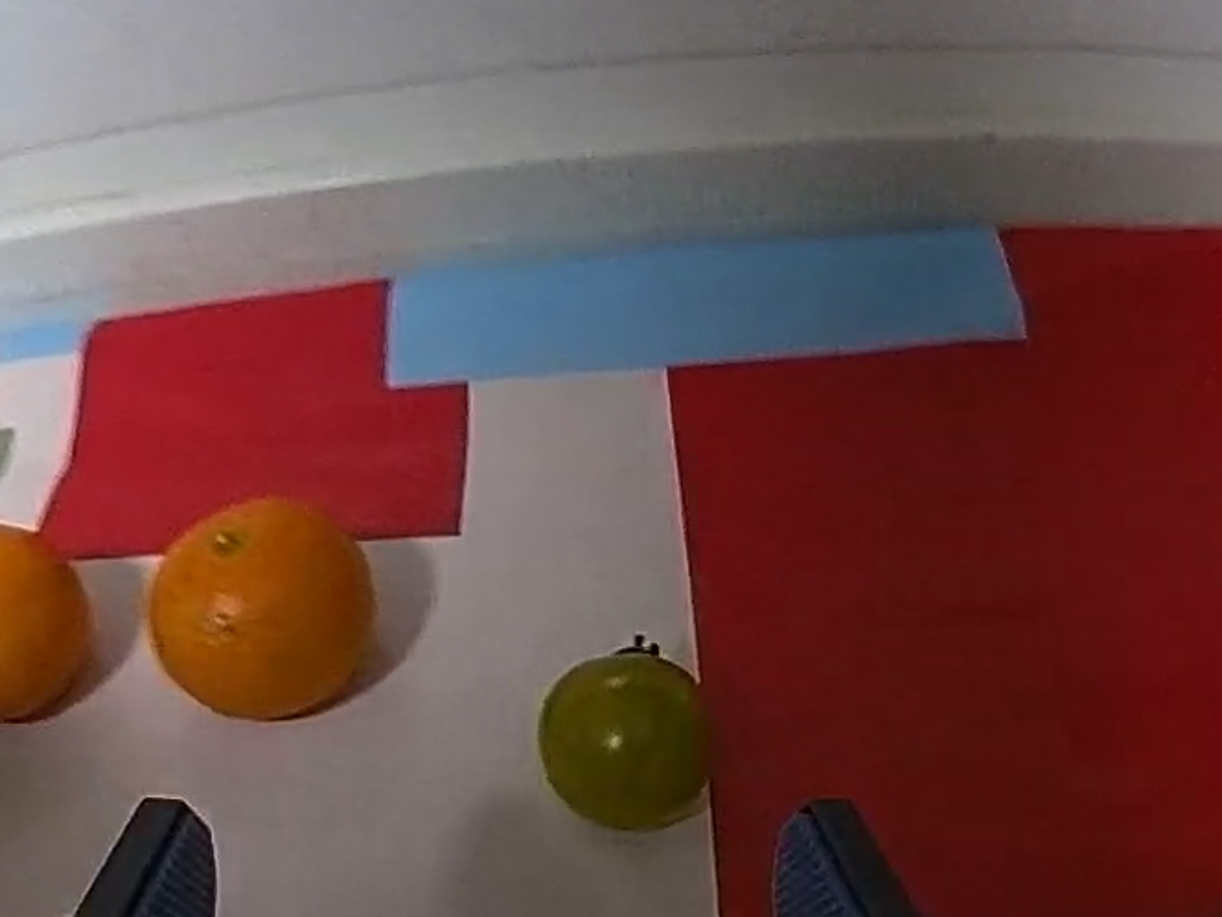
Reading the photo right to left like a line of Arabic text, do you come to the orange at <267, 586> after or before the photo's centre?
after
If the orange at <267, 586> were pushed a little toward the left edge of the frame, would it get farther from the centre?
yes
